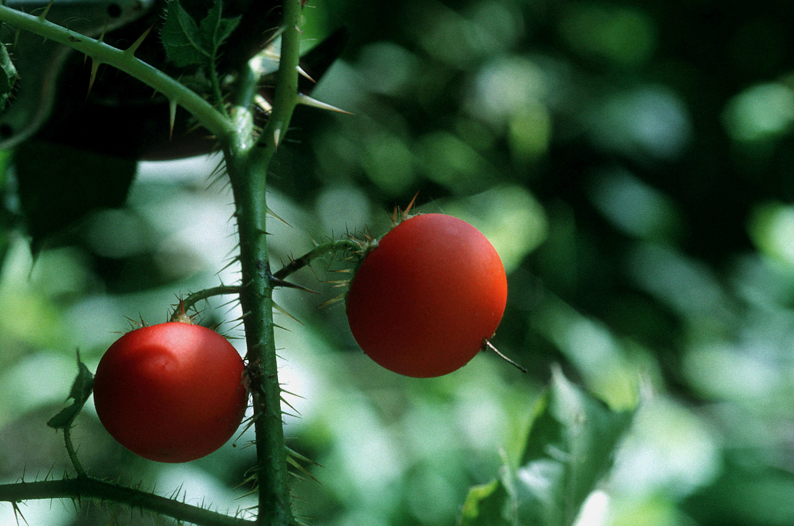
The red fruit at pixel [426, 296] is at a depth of thirteen centimetres.
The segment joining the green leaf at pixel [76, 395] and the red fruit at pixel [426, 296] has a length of five centimetres.
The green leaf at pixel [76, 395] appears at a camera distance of twelve centimetres.
